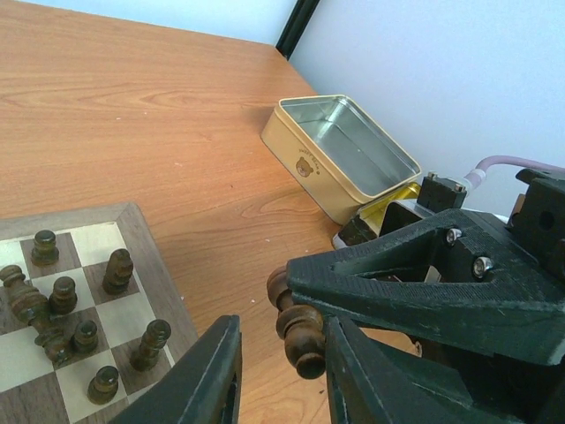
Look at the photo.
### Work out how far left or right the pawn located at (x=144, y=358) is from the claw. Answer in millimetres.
84mm left

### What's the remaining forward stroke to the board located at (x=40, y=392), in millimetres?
54mm

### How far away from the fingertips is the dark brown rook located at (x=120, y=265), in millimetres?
156mm

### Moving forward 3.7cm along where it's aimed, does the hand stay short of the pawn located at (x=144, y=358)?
Yes

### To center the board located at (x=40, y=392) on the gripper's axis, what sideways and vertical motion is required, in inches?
5.2in left and 3.7in down

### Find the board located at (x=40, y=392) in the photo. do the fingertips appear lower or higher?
Higher

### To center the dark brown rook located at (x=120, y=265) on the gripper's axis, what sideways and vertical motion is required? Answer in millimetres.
102mm left and 48mm down

